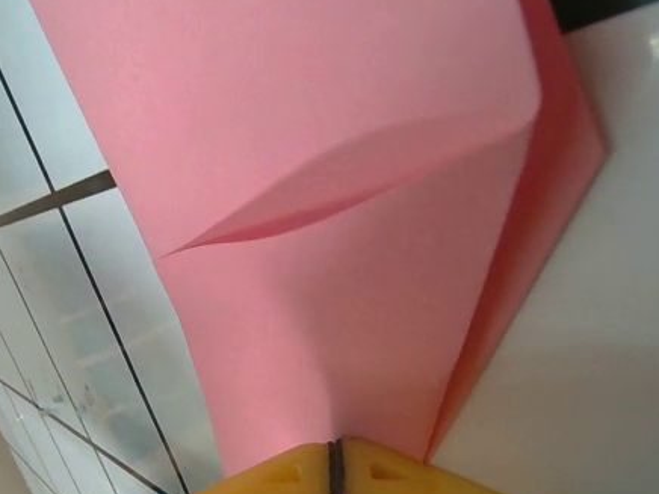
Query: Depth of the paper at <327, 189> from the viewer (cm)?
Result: 7.3 cm.
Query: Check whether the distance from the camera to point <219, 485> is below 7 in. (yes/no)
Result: Yes.
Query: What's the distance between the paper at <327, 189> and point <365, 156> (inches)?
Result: 0.3 in.
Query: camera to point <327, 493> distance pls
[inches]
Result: 2.9 in.
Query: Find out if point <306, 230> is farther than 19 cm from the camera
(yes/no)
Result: No.
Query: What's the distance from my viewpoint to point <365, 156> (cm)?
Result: 6.6 cm.
